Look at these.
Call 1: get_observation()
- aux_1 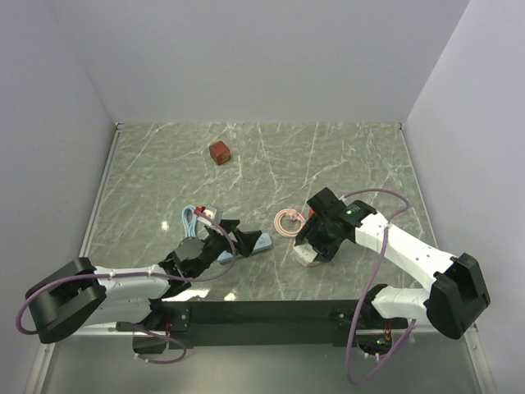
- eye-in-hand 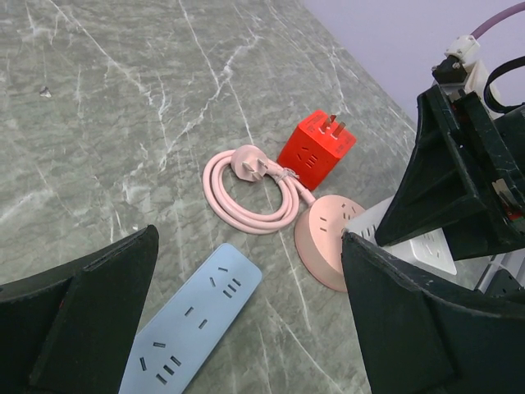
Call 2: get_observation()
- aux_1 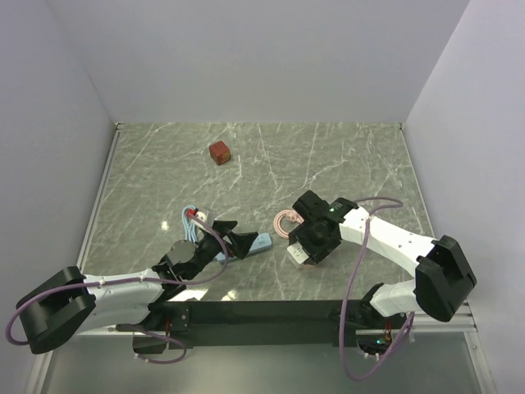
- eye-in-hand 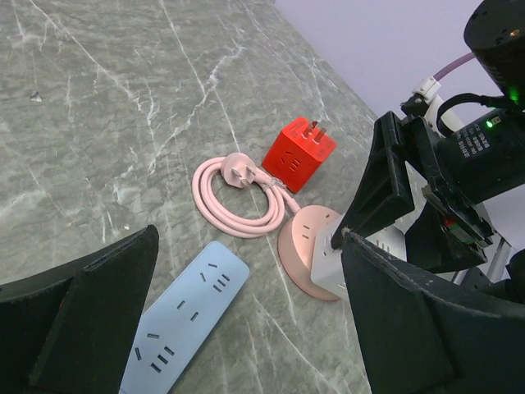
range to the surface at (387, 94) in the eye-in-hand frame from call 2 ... 0.686 m
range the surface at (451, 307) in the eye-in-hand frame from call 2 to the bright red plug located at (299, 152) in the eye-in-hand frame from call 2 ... 0.310 m
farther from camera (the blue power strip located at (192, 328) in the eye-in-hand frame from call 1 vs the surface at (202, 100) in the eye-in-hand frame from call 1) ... the surface at (202, 100) in the eye-in-hand frame from call 1
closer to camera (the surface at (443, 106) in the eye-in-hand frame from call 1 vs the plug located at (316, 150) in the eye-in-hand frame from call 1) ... the surface at (443, 106) in the eye-in-hand frame from call 1
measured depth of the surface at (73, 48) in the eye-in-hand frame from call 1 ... 0.342 m
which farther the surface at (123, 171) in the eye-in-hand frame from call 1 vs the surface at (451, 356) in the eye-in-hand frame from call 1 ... the surface at (123, 171) in the eye-in-hand frame from call 1
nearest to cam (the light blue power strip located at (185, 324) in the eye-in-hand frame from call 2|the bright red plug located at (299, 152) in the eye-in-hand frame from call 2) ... the light blue power strip
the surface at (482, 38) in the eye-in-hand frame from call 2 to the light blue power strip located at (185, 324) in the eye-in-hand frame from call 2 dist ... 0.248 m
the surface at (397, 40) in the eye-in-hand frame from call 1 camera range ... 0.641 m
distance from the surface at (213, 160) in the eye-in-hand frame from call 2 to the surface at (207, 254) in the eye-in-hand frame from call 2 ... 0.128 m
